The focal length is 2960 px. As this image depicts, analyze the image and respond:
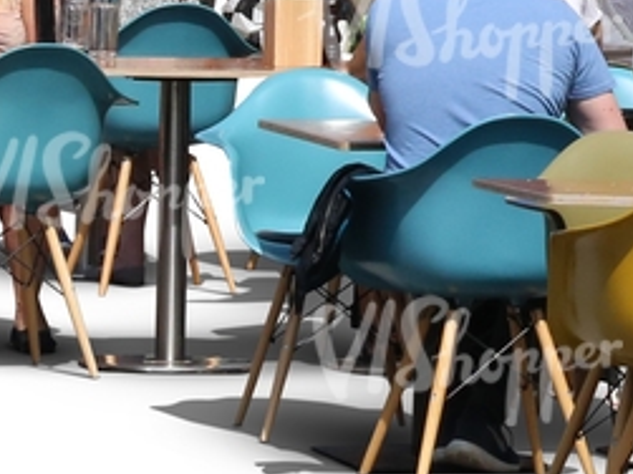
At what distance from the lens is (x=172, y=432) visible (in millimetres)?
8581

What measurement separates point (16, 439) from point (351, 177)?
1.39 m

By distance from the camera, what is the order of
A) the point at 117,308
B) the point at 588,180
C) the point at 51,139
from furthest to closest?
the point at 117,308 > the point at 51,139 > the point at 588,180

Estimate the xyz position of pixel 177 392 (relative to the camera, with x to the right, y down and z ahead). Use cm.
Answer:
(-43, 49, 931)

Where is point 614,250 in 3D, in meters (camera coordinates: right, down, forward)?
(0.65, 0.03, 6.45)

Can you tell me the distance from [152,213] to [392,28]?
551 cm

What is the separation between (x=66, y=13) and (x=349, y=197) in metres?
2.44

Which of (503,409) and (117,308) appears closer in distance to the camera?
(503,409)

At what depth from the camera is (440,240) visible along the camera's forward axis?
7.56 m

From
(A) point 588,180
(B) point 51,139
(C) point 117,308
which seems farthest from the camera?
(C) point 117,308

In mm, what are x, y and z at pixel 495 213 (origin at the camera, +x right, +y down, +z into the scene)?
(459, -61, 7566)

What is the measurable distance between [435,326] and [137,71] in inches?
66.4

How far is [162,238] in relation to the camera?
9881 mm

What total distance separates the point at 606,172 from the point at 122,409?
92.0 inches

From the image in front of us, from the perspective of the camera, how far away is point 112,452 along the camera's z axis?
8258mm

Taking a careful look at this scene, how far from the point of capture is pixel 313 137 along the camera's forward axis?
8225mm

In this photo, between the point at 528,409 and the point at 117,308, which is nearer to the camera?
the point at 528,409

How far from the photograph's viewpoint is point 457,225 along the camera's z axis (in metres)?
7.55

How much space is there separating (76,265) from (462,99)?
4.48 m

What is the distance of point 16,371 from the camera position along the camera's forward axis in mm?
9648

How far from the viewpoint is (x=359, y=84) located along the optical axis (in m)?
9.69

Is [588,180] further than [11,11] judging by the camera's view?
No

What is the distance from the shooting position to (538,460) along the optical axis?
7.99 metres
